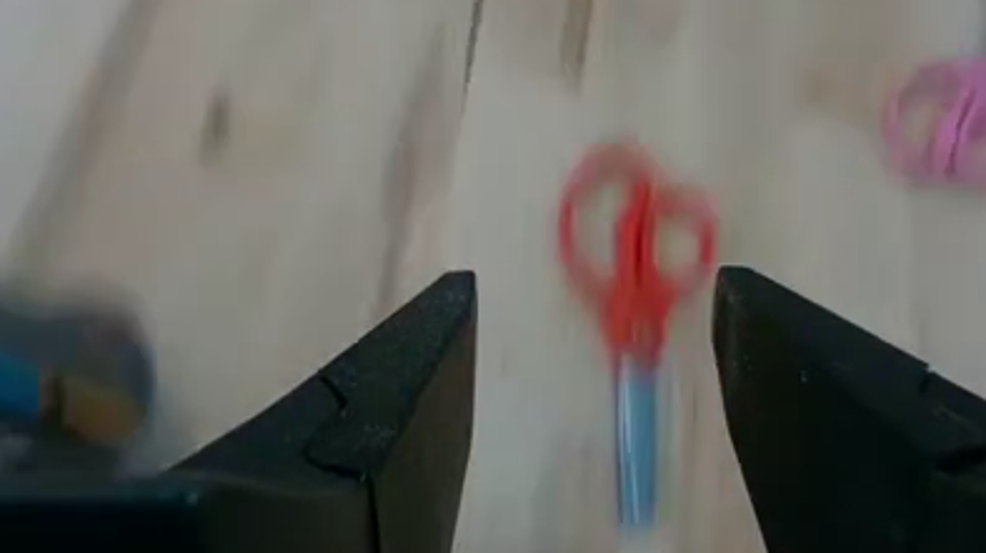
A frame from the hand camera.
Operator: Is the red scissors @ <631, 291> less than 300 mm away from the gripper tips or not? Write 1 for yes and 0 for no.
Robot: 1
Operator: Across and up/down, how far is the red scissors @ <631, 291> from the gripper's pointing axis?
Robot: right 1.0 in, down 3.2 in
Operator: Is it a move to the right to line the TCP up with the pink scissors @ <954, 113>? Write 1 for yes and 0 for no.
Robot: 1
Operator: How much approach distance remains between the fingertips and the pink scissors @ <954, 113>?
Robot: 8.7 in
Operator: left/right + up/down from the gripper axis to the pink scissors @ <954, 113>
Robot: right 6.5 in, down 1.6 in
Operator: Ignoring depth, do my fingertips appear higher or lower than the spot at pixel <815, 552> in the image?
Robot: higher
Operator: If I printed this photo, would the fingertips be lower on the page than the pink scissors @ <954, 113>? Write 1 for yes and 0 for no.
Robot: 1
